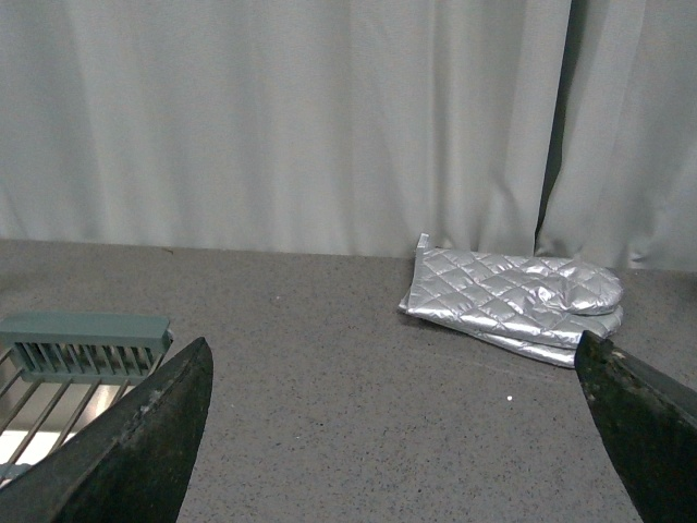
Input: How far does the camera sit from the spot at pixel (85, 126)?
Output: 57.4 centimetres
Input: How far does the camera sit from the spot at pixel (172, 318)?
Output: 52.5 centimetres
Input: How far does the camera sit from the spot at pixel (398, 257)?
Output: 65.2 centimetres
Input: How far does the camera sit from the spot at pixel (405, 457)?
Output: 37.8 centimetres
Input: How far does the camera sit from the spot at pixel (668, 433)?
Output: 7.4 centimetres
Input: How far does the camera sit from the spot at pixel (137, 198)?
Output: 62.7 centimetres
